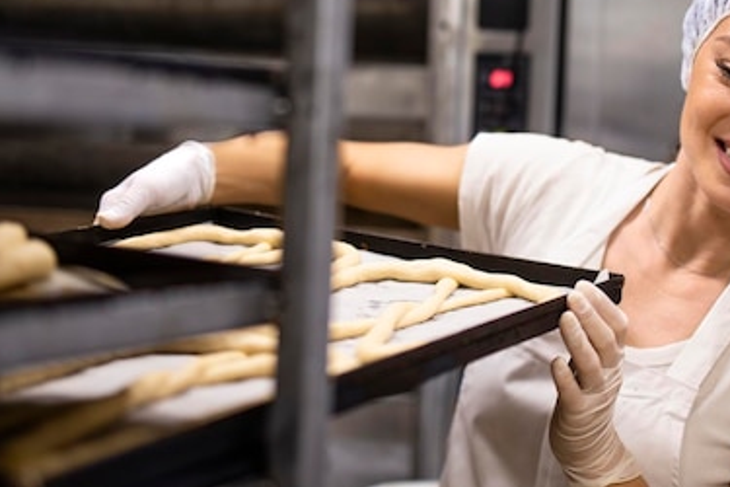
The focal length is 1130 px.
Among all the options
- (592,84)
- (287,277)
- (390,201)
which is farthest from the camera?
(592,84)

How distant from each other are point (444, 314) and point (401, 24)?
158 cm

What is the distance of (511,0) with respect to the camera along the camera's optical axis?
96.9 inches

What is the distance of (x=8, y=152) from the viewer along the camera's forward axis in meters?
2.65

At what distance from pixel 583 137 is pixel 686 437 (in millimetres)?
1141

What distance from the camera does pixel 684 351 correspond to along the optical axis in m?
1.45

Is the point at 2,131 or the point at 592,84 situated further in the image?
the point at 592,84

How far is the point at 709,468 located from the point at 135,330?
1.00 meters

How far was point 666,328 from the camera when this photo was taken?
1.51 m

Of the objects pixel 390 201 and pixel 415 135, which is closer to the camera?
pixel 390 201

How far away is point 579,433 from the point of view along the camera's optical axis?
1.31m

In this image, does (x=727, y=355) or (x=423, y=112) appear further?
(x=423, y=112)

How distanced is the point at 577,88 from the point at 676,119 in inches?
8.9

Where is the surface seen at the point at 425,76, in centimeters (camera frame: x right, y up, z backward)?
(14, 37, -252)

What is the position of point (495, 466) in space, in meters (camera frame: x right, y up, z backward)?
(0.18, -0.30, -1.55)

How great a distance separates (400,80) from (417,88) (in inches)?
1.7

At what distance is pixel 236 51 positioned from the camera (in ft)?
8.79

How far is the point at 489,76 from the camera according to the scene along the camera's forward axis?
2461 mm

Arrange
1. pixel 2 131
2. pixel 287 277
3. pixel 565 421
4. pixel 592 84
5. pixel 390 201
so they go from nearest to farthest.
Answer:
pixel 2 131 → pixel 287 277 → pixel 565 421 → pixel 390 201 → pixel 592 84

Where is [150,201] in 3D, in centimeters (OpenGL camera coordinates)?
(-27, 5, -144)

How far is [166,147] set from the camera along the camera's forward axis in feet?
8.11

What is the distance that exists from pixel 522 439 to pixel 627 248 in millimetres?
316

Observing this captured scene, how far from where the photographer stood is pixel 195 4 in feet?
8.71
